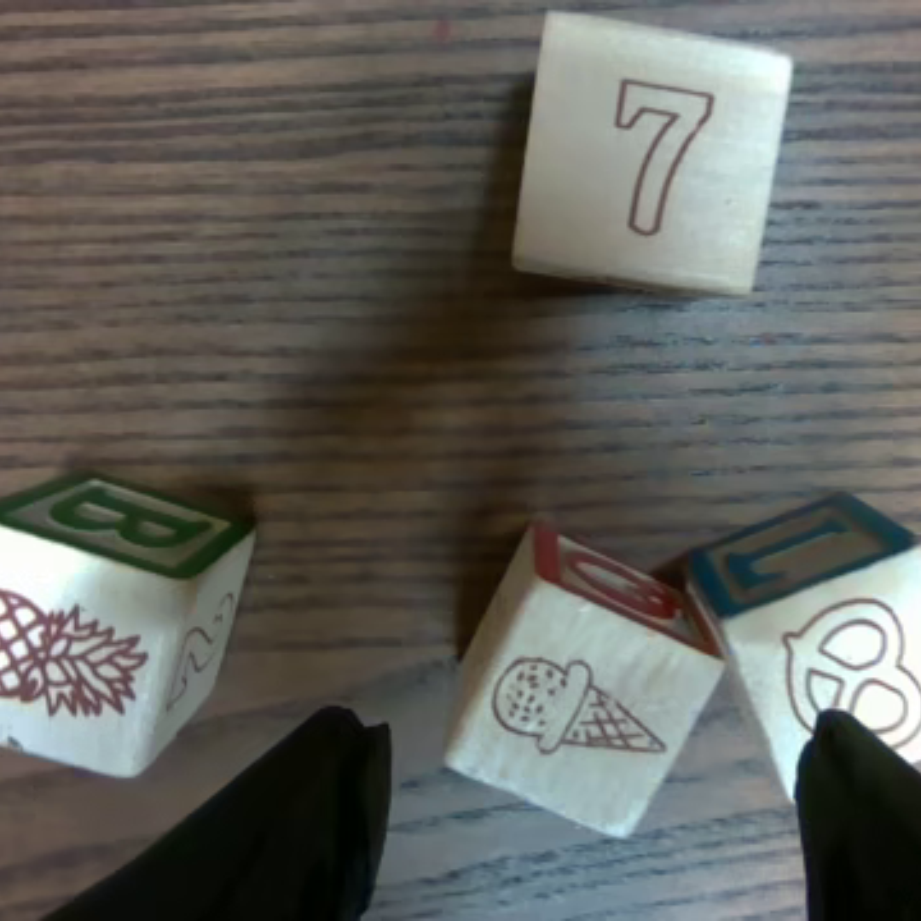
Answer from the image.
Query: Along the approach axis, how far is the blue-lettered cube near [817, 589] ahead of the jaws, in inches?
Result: About 0.9 inches
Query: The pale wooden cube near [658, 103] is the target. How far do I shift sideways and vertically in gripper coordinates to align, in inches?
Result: 0.5 inches right, 2.6 inches up
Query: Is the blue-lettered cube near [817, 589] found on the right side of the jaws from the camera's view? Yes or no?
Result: Yes
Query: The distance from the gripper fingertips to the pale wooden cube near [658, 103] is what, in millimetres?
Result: About 77 millimetres
